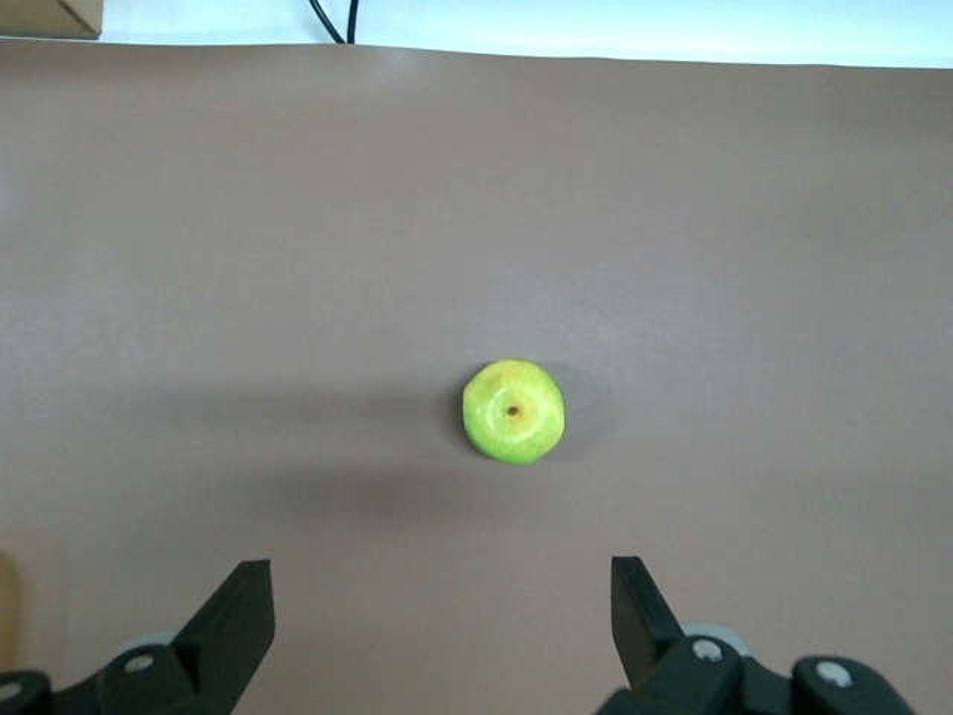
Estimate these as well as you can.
(1) hmm, the apple near 512,408... left of my hand or right?
Solution: It's right for the apple near 512,408.
(2) How much more forward travel do the fingers need to be level with the apple near 512,408, in mm?
Solution: About 258 millimetres along the axis.
